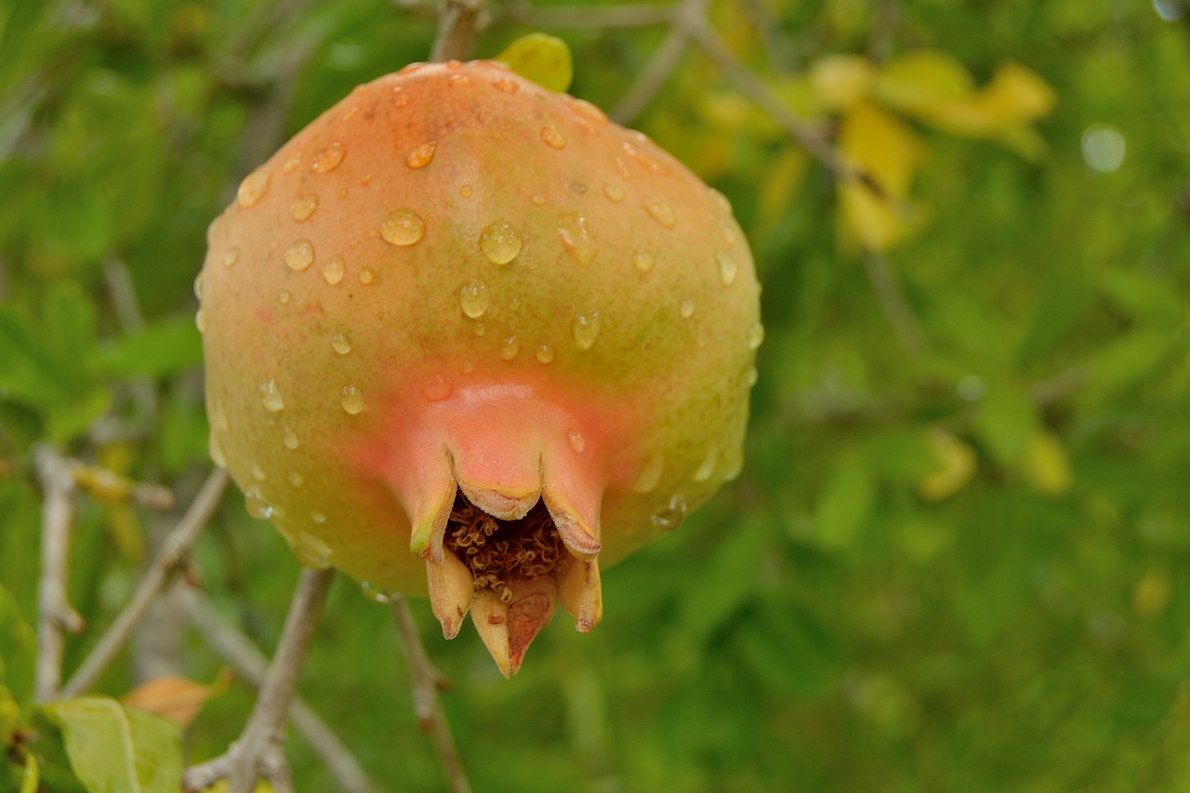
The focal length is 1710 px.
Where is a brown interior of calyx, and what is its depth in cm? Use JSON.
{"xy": [504, 546], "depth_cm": 25.5}
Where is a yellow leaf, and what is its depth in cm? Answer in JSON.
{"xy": [879, 166], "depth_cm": 43.1}
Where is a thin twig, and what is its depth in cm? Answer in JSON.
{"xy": [54, 571], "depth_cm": 33.0}
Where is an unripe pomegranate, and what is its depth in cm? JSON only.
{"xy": [479, 343], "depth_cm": 25.0}
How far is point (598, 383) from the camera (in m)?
0.256
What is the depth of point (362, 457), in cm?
25.5
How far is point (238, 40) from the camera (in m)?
0.458
